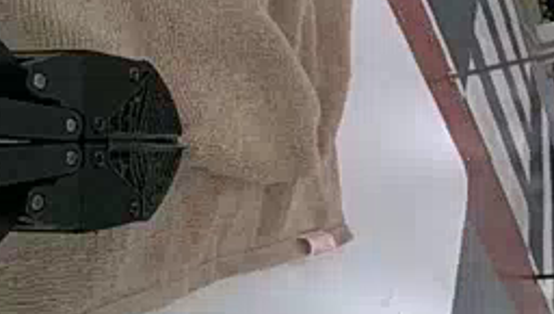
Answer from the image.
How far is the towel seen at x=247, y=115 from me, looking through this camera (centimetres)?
Estimated at 26.6 centimetres.
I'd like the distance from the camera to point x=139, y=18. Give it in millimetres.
I'd estimate 249 millimetres.
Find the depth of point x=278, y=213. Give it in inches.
13.0 inches, roughly.
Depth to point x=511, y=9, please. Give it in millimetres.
It's roughly 5850 millimetres from the lens.
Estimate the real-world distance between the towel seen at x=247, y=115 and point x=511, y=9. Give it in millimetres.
Looks like 6702 millimetres.
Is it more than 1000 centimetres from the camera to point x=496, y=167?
No
